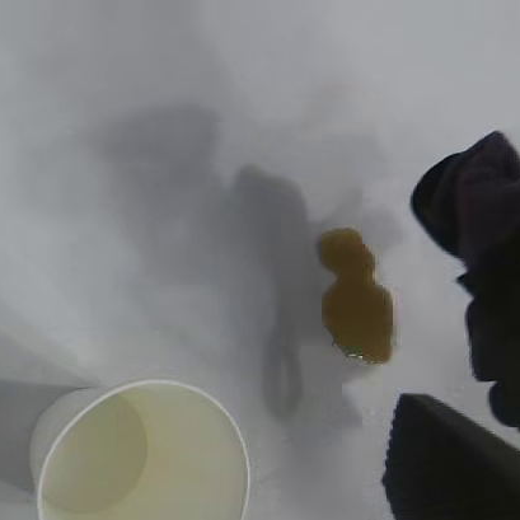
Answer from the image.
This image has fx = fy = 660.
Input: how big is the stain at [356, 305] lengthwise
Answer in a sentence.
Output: Taking its longest dimension, the stain at [356, 305] measures about 62 mm.
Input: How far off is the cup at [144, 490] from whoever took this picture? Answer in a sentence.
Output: The cup at [144, 490] lies at roughly 266 mm from the camera.
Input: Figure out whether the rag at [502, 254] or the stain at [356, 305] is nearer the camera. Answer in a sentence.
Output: In this photo, of the stain at [356, 305] and the rag at [502, 254], the one closer to the camera is the rag.
